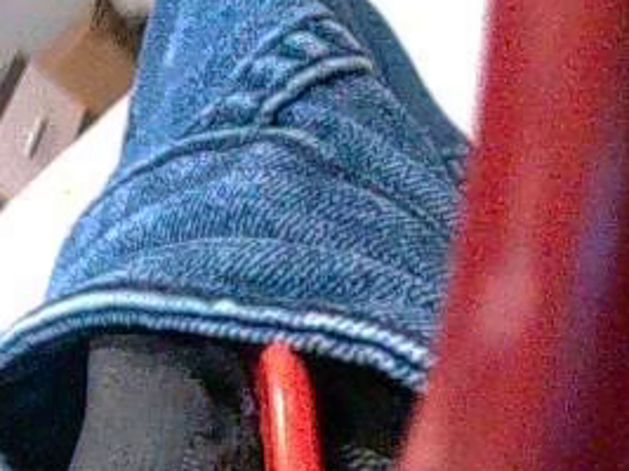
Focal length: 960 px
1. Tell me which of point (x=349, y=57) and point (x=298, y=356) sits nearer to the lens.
point (x=298, y=356)
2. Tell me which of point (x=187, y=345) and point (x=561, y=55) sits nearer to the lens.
point (x=561, y=55)
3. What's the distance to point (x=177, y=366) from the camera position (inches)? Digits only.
2.9
